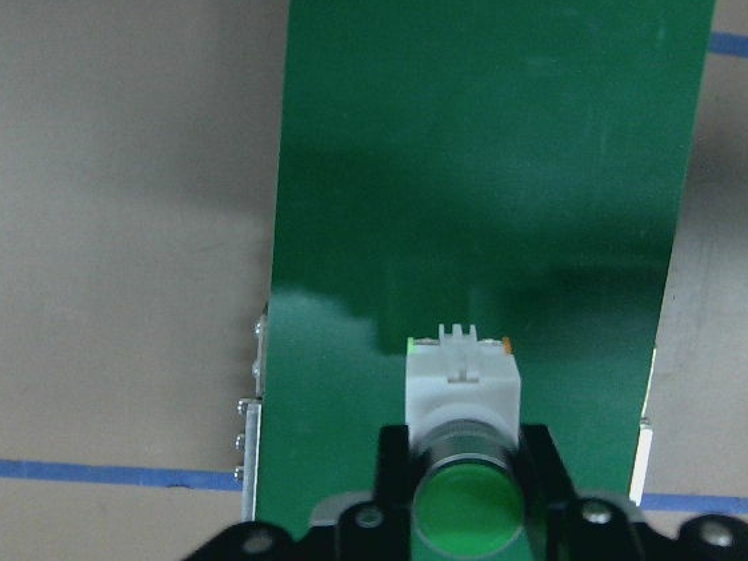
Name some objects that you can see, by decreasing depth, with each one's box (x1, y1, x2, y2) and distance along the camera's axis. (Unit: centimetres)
- white plastic part: [629, 417, 653, 505], 24.9 cm
- white plastic part: [405, 324, 520, 448], 16.4 cm

